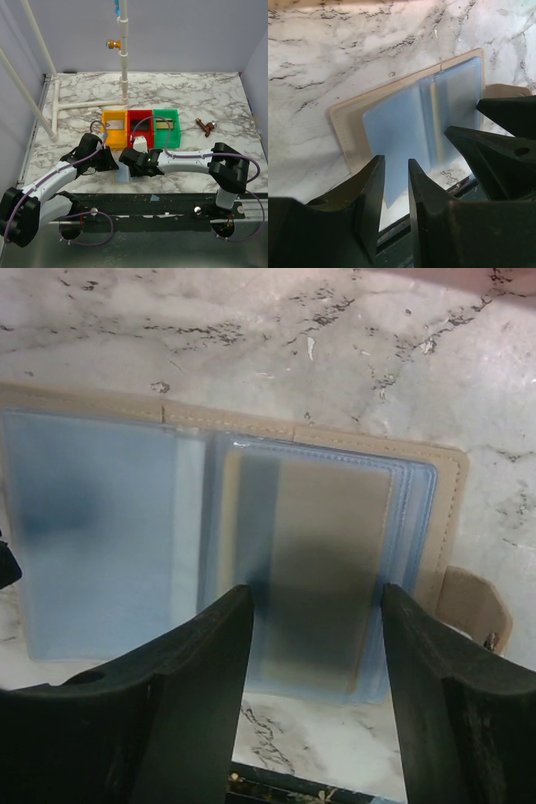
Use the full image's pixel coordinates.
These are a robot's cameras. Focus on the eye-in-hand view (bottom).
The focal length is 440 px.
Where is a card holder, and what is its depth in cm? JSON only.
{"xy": [108, 537], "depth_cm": 15.7}
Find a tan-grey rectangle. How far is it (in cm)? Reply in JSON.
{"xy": [309, 548], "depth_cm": 15.1}
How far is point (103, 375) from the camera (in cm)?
14.3
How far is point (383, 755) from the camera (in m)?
0.19
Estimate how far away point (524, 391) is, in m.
0.14
